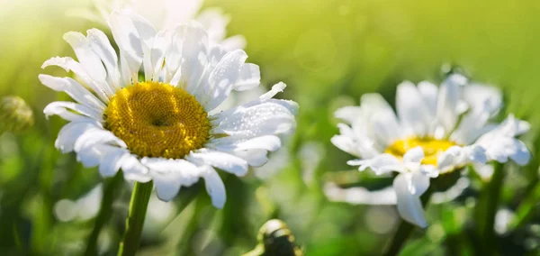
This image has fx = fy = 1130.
[request] which of the white daisy flower at (164, 107) and point (62, 172) does the camera see from farther away
[reply] point (62, 172)
[request] Is the separation between point (187, 143) and the camera under 0.4 m?
[reply] Yes
[request] I'd like the distance from the camera to the yellow disc floret at (157, 120). (Unit: m) Number only.
[reply] 0.219
[request] Estimate, in the real 3D scene, the distance from the white daisy flower at (164, 107) to the yellow disc floret at (157, 120). (Unit: m) Number only.
[reply] 0.003
[request] Of the white petal at (257, 120) and point (32, 172), which is a longer way from the camera?
[reply] point (32, 172)
[request] Find the depth of point (88, 141). (Unit: m) Number only.
[reply] 0.191
[request] Could you tell me how far apart point (187, 143) and the white petal at (257, 120) really are in m? Number only.
[reply] 0.014
